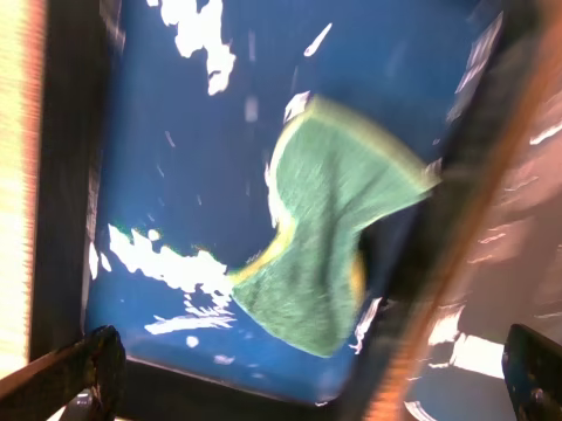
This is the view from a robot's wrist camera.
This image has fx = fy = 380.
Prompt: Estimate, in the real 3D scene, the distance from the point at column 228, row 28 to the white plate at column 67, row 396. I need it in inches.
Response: Not in the image.

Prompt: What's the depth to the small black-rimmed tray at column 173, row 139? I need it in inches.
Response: ~8.0 inches.

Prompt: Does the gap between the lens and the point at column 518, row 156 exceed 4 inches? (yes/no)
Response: Yes.

